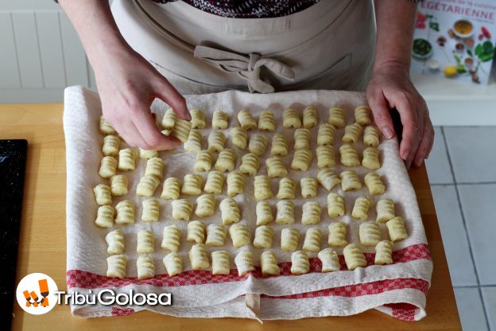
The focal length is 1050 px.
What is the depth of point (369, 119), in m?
1.622
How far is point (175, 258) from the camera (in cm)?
143.6
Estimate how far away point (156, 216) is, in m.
1.489
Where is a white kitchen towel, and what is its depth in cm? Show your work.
Location: (232, 287)
Edge pixels: (67, 198), (429, 258)
Apparent size = √((429 - 67)² + (258 - 198)²) = 367 px
True size ≈ 50.0 cm
Depth = focal length · true size / apparent size = 1050 · 50.0 / 367 = 143.1 cm
